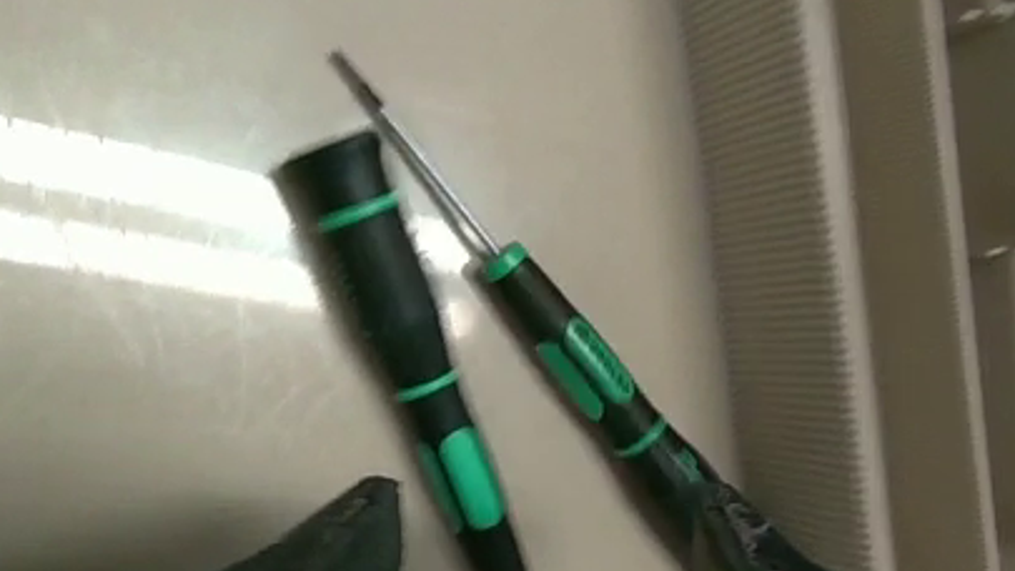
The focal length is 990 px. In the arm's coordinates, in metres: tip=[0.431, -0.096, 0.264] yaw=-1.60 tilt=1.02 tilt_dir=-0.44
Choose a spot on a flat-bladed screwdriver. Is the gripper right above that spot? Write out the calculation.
Flat-bladed screwdriver: pixel (339, 196)
Going straight down, the gripper lands at: (413, 480)
Gap right in the image ~ -0.020 m
Gap up in the image ~ 0.051 m
Image right, in the arm's axes = (cos(yaw), sin(yaw)) = (cos(-1.60), sin(-1.60)) = (-0.029, -1.000)
Image up, in the arm's axes = (-sin(yaw), cos(yaw)) = (1.000, -0.029)
Move = gap right * image right + gap up * image up = -0.020 * (-0.029, -1.000) + 0.051 * (1.000, -0.029) = (0.052, 0.019) m
New position = tip + move = (0.431, -0.096) + (0.052, 0.019) = (0.483, -0.077) m
Length of the move = sqrt(0.052**2 + 0.019**2) = 0.055 m
Lined up (within 0.02 m)? 0.055 >= 0.02, so no
